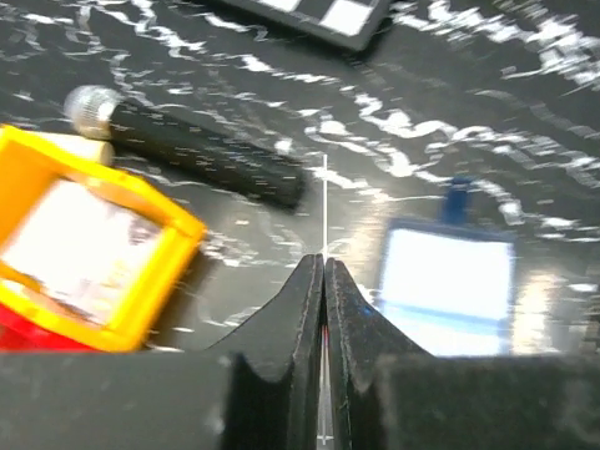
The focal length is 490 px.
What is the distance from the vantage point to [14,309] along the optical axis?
13.77 inches

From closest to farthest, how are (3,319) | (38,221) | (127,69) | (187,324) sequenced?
(3,319) < (187,324) < (38,221) < (127,69)

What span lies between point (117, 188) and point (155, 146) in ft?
0.224

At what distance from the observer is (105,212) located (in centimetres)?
43.5

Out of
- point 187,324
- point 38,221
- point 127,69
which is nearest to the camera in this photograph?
point 187,324

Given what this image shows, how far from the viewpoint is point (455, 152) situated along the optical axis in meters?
0.431

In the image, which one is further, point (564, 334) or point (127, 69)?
point (127, 69)

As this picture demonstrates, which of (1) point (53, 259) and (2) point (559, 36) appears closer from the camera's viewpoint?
(1) point (53, 259)

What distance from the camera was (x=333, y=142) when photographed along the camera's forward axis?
1.480ft

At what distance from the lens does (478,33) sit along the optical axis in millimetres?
470

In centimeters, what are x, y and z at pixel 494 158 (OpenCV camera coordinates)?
(17.3, -5.9, 42.3)

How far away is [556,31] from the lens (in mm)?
458

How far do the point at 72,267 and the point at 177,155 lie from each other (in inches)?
5.05

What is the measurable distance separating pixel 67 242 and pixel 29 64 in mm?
232

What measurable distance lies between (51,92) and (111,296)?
0.796ft

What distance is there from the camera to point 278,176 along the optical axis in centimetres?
41.2

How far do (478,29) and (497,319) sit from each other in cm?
28.8

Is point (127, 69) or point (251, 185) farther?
point (127, 69)

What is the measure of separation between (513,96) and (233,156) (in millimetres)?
264

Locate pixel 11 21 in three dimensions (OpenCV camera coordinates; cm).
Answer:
(-32.4, -22.9, 55.7)

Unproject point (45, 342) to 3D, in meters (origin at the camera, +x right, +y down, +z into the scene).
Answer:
(-0.175, 0.081, 0.348)

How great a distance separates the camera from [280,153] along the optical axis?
454 mm

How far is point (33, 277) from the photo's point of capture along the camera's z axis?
1.389 ft
